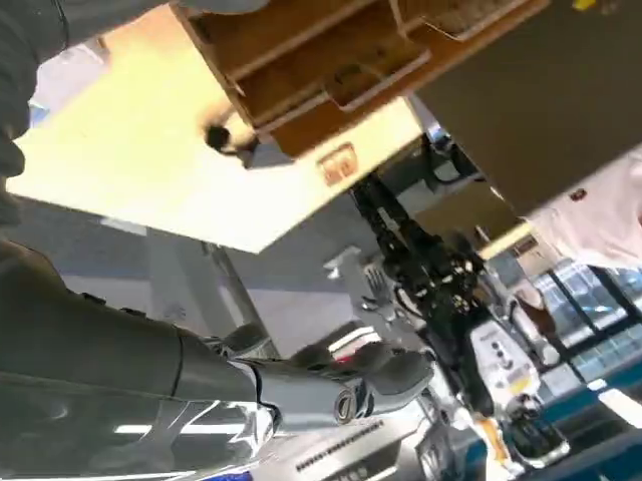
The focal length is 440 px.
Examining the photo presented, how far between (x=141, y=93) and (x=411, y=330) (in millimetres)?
1914

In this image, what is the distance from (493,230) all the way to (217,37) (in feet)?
8.61

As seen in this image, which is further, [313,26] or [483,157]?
[483,157]

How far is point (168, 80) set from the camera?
0.37m

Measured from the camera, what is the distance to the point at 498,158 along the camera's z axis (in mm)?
343

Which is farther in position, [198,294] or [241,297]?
[241,297]

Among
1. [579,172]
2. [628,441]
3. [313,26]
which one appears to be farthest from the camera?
[628,441]

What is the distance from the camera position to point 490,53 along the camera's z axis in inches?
15.25

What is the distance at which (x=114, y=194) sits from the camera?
0.44m

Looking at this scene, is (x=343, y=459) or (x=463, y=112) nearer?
(x=463, y=112)

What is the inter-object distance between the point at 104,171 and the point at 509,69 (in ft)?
1.23

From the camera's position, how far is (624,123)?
0.31 metres

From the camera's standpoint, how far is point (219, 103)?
42.2 cm

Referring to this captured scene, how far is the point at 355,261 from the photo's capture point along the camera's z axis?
4.01 meters

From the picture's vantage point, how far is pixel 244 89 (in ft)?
0.85

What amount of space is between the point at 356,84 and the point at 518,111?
6.96 inches

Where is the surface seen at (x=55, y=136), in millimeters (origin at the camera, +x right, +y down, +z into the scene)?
(-217, -85, 351)

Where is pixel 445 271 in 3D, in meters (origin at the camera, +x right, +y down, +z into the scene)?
(0.640, 0.158, 2.234)

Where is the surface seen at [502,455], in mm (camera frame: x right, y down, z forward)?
(819, 975, 1951)

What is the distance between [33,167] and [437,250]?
6.893 feet

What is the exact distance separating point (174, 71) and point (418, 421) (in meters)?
7.67

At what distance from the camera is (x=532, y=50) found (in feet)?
1.21

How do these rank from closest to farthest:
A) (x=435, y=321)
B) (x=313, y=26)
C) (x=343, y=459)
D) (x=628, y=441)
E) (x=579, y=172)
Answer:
(x=313, y=26)
(x=579, y=172)
(x=435, y=321)
(x=628, y=441)
(x=343, y=459)
